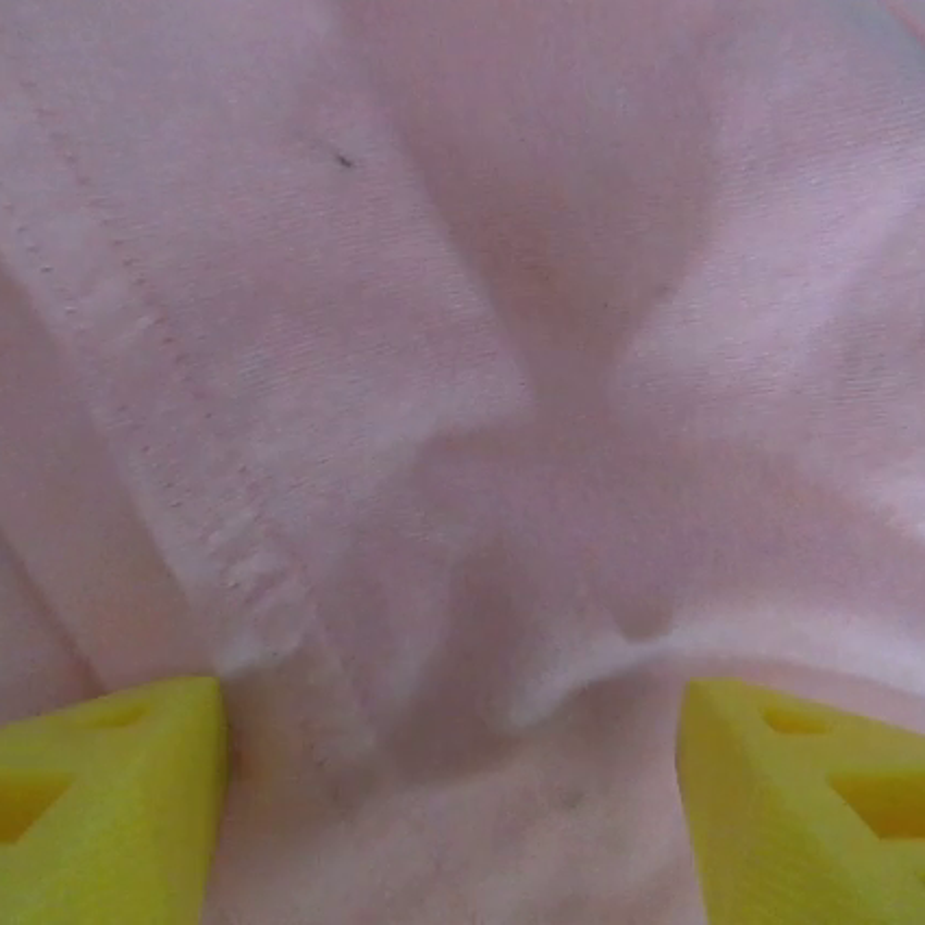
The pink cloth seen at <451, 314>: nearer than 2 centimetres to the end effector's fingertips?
No.

